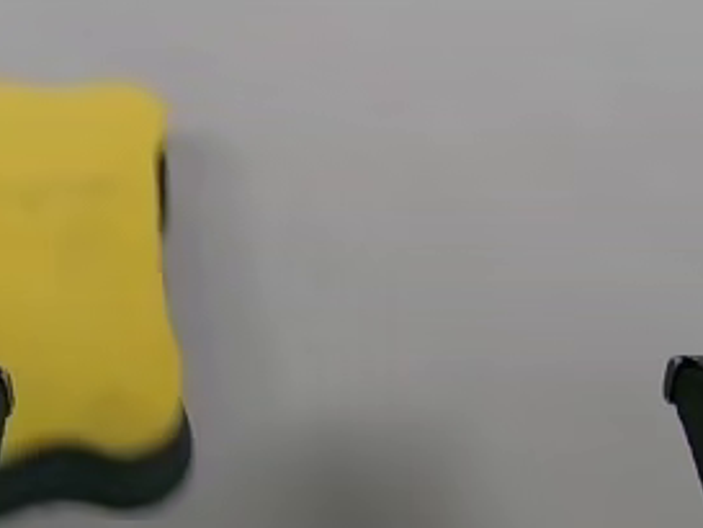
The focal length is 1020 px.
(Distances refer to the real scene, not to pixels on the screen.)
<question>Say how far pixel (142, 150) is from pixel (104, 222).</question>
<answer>About 17 mm</answer>
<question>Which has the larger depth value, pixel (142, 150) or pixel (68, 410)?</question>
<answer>Pixel (142, 150)</answer>
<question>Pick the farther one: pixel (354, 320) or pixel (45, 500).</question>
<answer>Pixel (354, 320)</answer>
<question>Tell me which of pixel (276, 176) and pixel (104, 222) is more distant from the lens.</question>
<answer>Pixel (276, 176)</answer>
